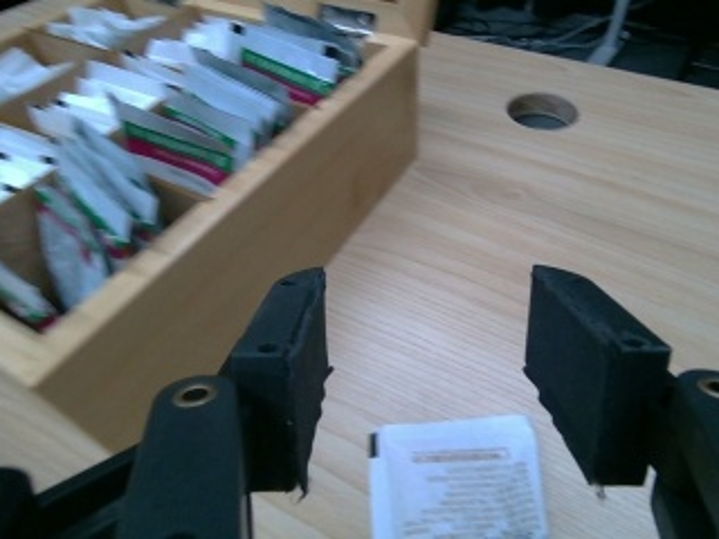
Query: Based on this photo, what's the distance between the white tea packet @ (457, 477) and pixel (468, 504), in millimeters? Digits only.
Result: 10
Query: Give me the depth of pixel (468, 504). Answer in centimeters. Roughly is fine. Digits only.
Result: 17
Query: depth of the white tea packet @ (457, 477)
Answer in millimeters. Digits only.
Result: 180
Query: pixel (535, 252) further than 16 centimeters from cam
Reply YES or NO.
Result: YES
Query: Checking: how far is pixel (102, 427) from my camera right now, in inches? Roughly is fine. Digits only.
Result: 6
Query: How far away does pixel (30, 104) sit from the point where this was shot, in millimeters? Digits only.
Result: 246
